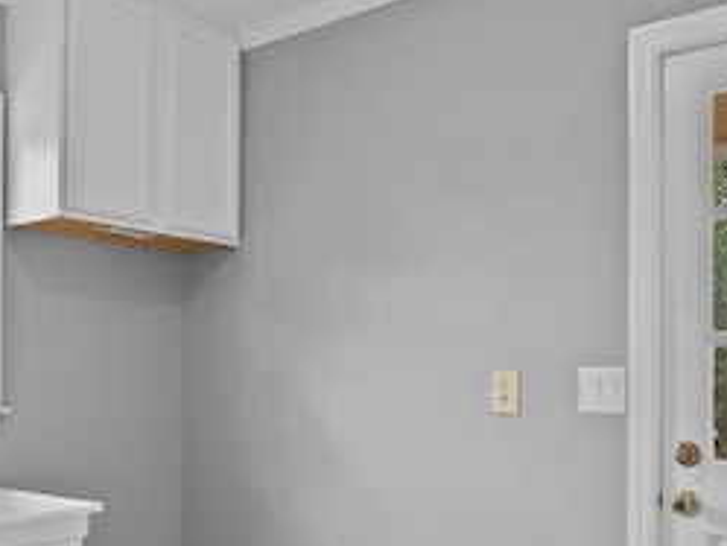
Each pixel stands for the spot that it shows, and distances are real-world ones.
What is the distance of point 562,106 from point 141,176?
130 centimetres

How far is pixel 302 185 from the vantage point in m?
3.10

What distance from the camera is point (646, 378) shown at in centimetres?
229

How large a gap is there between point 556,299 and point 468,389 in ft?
1.23

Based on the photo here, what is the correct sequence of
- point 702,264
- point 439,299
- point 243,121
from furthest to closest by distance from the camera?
point 243,121 → point 439,299 → point 702,264

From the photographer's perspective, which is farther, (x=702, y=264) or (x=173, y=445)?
(x=173, y=445)

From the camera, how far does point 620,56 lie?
2.45 metres

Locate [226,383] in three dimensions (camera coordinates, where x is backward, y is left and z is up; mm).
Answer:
(-3246, 505, -409)

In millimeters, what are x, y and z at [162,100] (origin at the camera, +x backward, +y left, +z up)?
(-3003, 667, 557)

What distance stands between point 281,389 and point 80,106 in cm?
112

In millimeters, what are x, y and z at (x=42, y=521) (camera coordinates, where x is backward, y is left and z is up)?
(-2237, 830, -641)

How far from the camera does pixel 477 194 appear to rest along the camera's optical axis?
8.75ft

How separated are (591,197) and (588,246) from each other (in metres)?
0.13

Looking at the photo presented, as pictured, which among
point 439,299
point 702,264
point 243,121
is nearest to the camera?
point 702,264

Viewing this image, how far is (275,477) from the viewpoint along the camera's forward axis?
307 cm

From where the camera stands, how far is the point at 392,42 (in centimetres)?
292

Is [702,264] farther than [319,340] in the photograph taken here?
No

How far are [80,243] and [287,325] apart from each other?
2.49 feet

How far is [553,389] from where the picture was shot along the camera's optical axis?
2469 mm

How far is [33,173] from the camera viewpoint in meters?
2.73

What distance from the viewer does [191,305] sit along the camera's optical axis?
3.38m

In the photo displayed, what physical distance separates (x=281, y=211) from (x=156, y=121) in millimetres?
513
